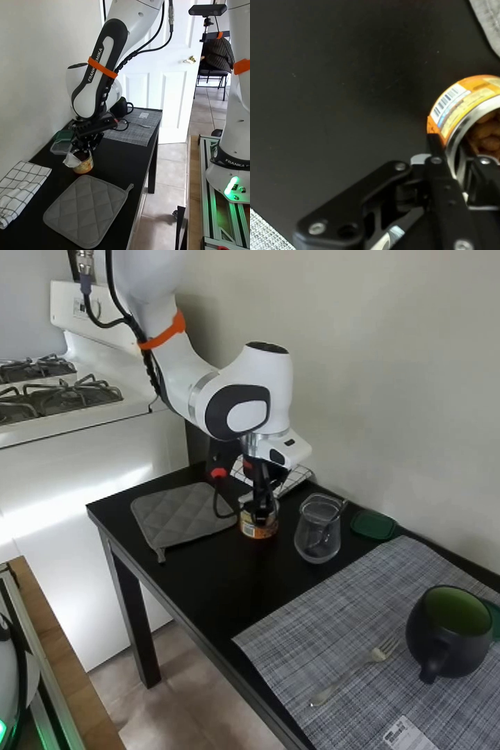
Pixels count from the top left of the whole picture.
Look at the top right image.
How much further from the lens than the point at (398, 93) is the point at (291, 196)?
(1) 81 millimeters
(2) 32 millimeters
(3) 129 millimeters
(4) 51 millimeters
2
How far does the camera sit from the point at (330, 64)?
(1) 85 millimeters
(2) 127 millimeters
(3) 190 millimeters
3
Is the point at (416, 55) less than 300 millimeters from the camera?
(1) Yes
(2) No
1
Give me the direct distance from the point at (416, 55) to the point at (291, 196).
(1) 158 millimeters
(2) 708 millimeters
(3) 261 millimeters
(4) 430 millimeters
1
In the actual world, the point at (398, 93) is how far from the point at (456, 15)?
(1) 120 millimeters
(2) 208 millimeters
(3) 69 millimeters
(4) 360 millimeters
3
